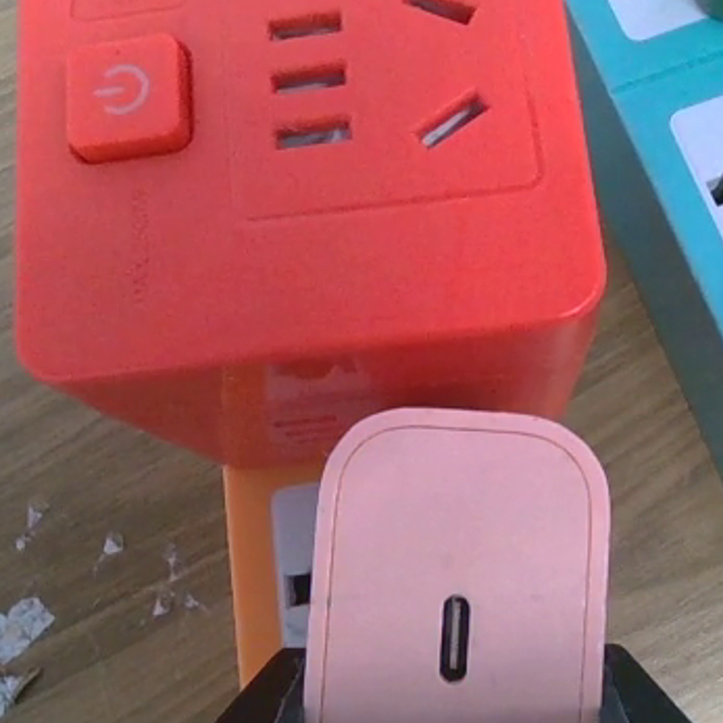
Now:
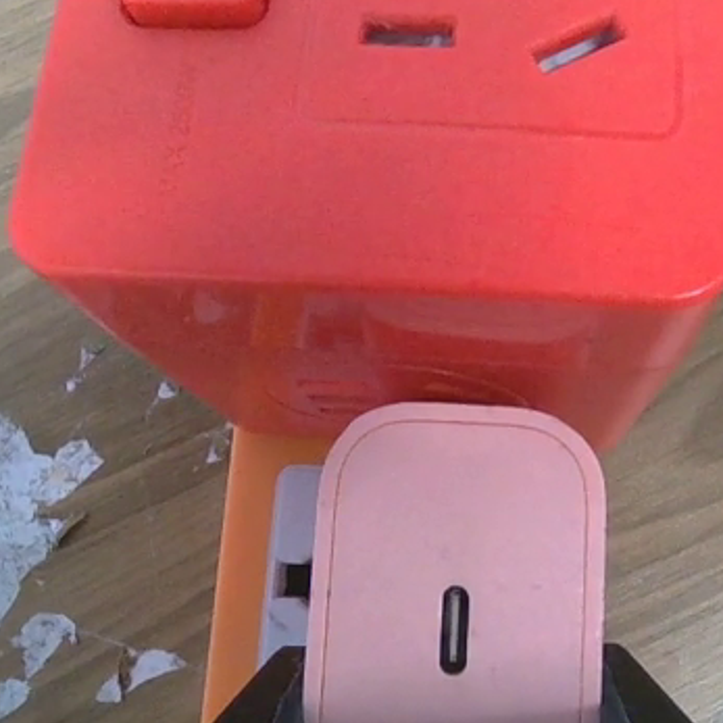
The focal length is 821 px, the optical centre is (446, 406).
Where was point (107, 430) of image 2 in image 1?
[56, 587]
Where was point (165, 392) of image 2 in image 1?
[111, 548]
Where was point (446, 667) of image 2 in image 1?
moved
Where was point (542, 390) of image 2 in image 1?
hidden
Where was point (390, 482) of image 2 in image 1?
moved
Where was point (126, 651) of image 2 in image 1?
out of view
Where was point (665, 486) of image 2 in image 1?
hidden
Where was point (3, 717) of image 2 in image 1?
out of view
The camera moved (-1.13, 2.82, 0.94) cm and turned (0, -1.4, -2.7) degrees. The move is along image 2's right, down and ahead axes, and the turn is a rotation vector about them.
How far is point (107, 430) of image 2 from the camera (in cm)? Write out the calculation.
In image 1: (56, 587)
Lens distortion: small
Corrected for the turn = (56, 587) rotated by (0, 1.4, 2.7) degrees = (72, 567)
Parallax in y = 567 - 430 = 137 px
Pixels from centre = 567 - 406 = 161 px
Depth = (focal length · move down - pixels from centre · move ahead) / parallax = (821 · 2.82 - 161 · 0.94) / 137 = (2315.22 - 151.34) / 137 = 2163.88 / 137 = 15.8 cm
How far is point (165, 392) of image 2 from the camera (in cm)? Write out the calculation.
In image 1: (111, 548)
Lens distortion: small
Corrected for the turn = (111, 548) rotated by (0, 1.4, 2.7) degrees = (128, 531)
Parallax in y = 531 - 392 = 139 px
Pixels from centre = 531 - 406 = 125 px
Depth = (focal length · move down - pixels from centre · move ahead) / parallax = (821 · 2.82 - 125 · 0.94) / 139 = (2315.22 - 117.5) / 139 = 2197.72 / 139 = 15.8 cm
